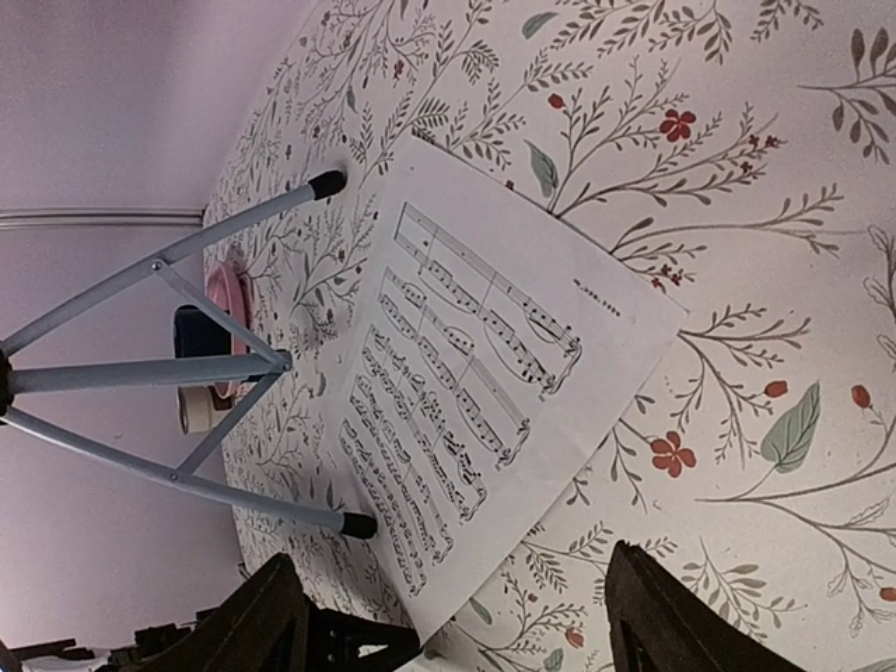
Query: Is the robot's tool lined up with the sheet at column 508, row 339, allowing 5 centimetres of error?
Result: yes
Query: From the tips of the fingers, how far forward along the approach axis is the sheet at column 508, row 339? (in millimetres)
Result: That'd be 148 millimetres.
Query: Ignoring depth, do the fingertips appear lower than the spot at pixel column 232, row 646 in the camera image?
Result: No.
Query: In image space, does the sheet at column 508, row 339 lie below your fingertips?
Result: No.
